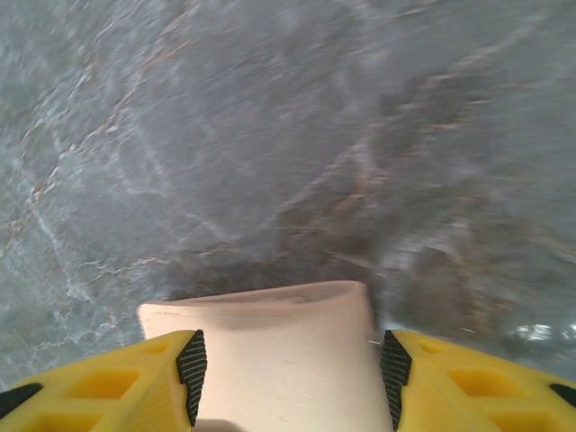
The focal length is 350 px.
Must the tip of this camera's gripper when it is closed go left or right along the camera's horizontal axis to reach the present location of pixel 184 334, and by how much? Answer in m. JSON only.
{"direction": "left", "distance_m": 0.026}

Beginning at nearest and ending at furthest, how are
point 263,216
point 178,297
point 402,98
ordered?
point 402,98, point 263,216, point 178,297

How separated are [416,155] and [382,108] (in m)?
0.015

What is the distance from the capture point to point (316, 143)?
0.097 meters

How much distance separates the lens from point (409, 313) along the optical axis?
0.100 metres

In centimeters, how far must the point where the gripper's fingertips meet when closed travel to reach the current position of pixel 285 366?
2.8

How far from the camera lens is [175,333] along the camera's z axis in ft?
0.279

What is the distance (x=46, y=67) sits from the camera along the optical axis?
0.126 meters

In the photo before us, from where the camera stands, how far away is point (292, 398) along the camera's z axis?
11.8cm

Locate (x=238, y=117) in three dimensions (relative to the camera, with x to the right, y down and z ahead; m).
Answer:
(-0.016, -0.028, 0.104)

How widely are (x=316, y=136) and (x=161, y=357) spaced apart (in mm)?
66

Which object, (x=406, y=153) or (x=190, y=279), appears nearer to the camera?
(x=406, y=153)

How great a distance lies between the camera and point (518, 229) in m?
0.085

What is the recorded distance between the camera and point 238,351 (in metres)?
0.121

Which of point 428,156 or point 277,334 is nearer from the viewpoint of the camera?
point 428,156

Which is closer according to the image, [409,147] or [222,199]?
[409,147]

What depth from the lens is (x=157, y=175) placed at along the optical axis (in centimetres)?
12.0

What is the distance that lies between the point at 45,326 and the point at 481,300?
18.5 centimetres

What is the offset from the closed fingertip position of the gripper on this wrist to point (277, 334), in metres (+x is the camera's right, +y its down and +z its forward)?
(-0.005, 0.004, 0.021)

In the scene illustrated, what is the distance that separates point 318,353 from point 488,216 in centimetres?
6.4

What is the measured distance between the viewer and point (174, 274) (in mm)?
128

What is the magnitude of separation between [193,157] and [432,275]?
0.080 meters

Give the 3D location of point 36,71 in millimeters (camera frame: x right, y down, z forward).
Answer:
(-94, -52, 128)

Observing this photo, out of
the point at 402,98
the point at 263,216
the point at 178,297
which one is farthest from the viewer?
the point at 178,297

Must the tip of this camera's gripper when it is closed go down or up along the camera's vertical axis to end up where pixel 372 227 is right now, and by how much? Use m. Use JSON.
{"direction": "up", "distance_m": 0.031}

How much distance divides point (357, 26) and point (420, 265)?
0.064m

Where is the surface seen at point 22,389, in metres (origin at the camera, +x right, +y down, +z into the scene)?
(-0.047, 0.031, 0.061)
